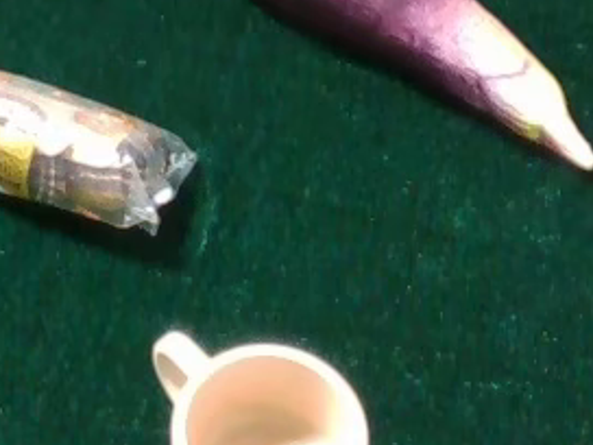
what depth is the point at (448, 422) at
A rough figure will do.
43 centimeters
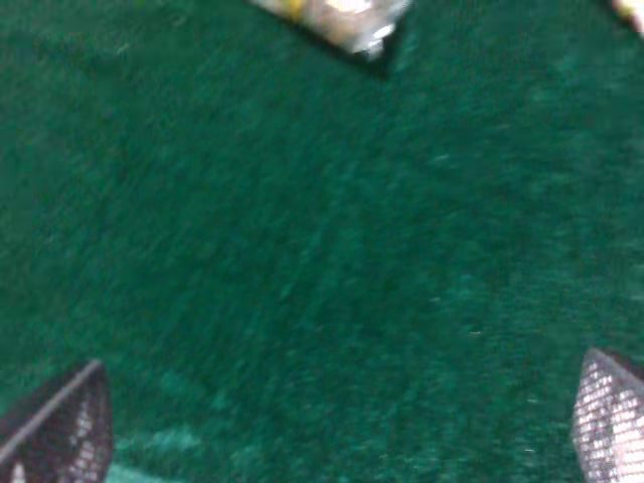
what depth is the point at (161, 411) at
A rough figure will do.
32 centimeters
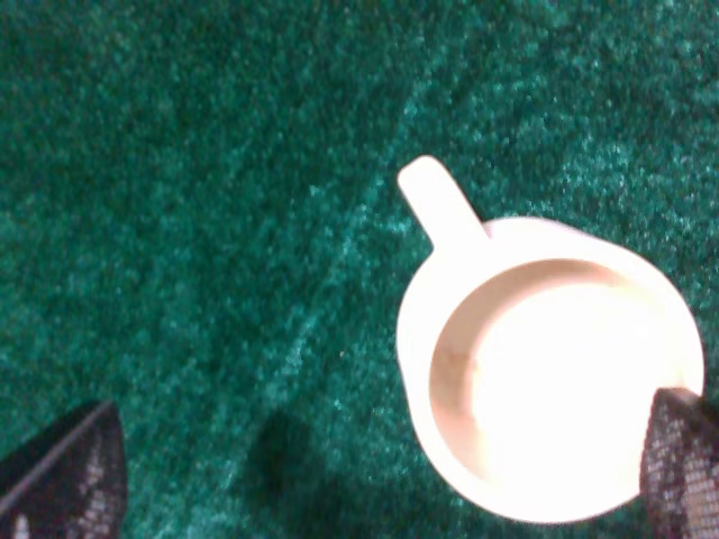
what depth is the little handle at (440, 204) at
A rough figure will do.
13 centimeters
